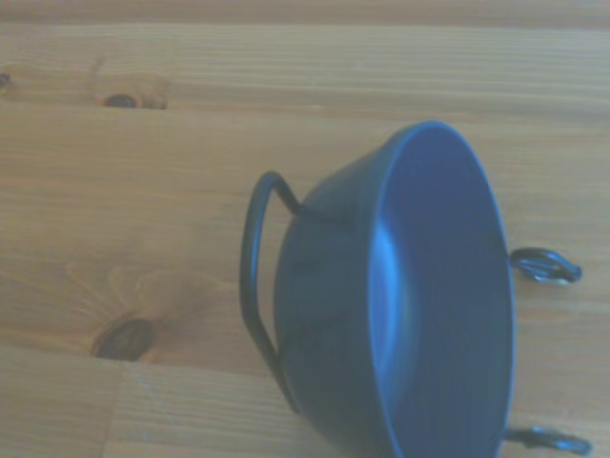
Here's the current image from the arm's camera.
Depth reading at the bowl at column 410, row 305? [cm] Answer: 27
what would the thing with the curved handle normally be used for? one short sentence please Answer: it's normally used for holding things, like food or small items.
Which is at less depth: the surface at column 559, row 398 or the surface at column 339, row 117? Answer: surface at column 559, row 398
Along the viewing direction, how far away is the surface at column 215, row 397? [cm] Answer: 27
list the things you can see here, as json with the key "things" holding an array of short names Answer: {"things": ["dark bowl-shaped container with wire handles", "wooden surface with knots"]}
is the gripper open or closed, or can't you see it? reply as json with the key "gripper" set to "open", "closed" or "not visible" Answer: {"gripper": "not visible"}
